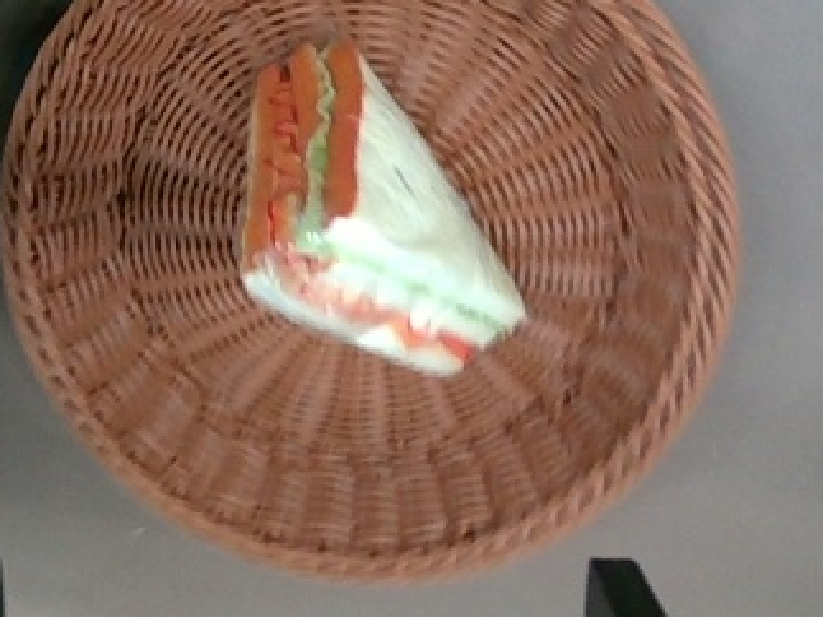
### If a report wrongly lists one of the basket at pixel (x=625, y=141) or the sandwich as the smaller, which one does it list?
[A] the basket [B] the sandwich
[A] the basket

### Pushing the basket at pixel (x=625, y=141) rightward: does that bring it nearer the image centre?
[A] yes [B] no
[B] no

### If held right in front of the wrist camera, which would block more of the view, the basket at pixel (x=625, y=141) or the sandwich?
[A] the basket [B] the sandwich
[A] the basket

